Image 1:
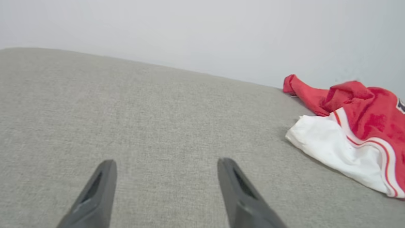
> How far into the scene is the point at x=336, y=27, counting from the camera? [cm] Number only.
60.1
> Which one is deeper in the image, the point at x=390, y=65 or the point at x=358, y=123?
point at x=390, y=65
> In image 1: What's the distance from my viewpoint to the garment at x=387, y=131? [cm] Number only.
34.3
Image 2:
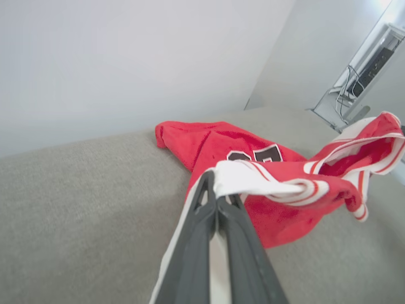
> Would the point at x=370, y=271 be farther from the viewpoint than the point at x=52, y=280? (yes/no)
Yes
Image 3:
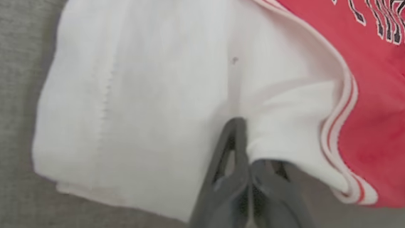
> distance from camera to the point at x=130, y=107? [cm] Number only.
11.7
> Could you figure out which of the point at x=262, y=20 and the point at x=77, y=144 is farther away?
point at x=262, y=20
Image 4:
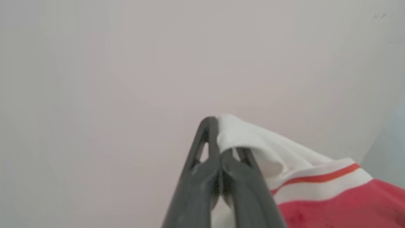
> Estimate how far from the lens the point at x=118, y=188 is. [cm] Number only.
30.2
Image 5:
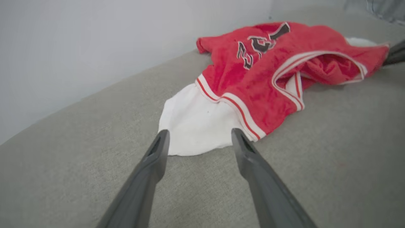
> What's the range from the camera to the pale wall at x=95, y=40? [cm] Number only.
36.5
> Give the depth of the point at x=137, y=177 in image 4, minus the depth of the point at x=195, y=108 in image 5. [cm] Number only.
7.3
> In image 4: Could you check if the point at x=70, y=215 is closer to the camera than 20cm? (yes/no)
No
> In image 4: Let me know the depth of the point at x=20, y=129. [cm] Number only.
23.9
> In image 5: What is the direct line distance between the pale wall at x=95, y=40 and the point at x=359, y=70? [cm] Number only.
51.7
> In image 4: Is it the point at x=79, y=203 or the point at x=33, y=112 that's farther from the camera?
point at x=79, y=203
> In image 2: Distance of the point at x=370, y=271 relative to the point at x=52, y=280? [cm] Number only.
39.4
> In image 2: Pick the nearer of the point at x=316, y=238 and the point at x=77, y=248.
point at x=77, y=248
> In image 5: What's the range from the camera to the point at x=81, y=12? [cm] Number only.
31.9
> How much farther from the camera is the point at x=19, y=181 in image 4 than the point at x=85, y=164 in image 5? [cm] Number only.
4.1
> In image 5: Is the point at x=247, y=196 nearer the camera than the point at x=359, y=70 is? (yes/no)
Yes
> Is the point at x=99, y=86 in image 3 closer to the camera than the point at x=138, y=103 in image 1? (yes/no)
Yes
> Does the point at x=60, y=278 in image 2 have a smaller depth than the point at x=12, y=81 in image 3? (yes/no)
No
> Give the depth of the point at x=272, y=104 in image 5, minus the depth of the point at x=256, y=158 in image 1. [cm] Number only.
-6.9
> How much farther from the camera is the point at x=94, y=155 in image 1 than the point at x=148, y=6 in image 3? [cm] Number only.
10.1
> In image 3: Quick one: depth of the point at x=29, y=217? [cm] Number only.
11.6
